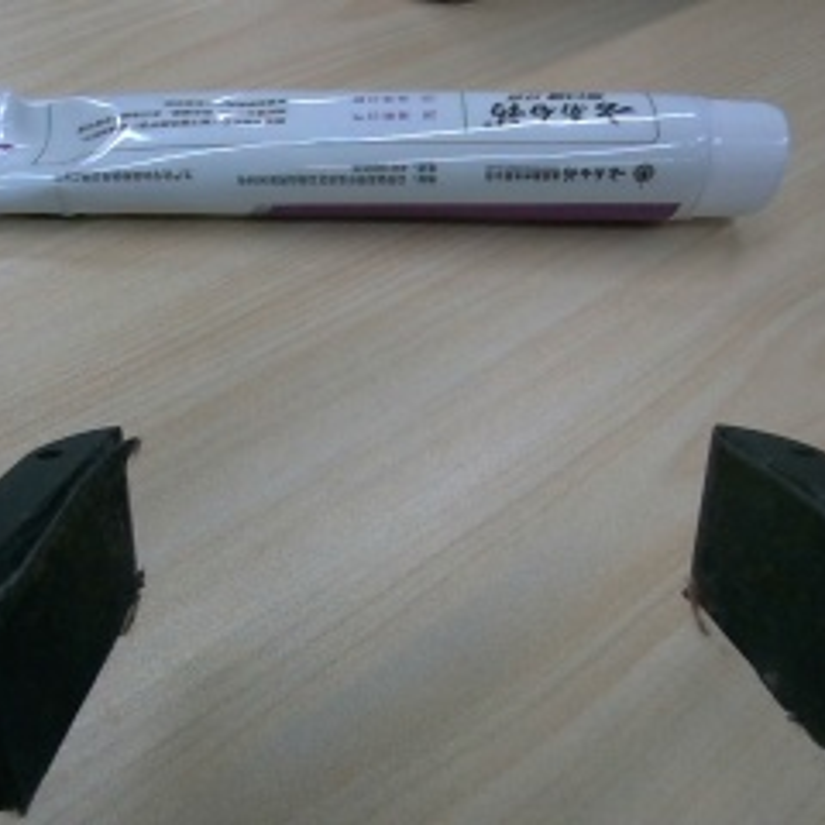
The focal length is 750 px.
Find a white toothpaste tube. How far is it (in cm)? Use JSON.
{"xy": [462, 156], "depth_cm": 17.3}
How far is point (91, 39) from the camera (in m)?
0.23
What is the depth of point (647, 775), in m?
0.12
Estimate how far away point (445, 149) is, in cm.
17.3
